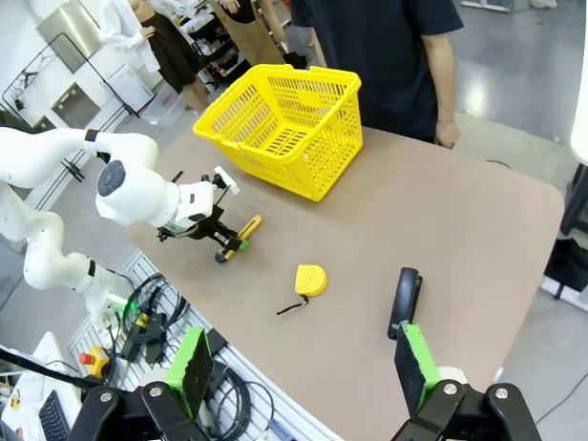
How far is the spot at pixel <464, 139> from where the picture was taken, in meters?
1.81 m
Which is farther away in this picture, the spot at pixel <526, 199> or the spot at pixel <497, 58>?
the spot at pixel <497, 58>
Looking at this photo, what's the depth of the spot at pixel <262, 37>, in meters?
2.07 m
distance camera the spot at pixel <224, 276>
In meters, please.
0.76 m
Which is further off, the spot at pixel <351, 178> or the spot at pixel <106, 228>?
the spot at pixel <106, 228>
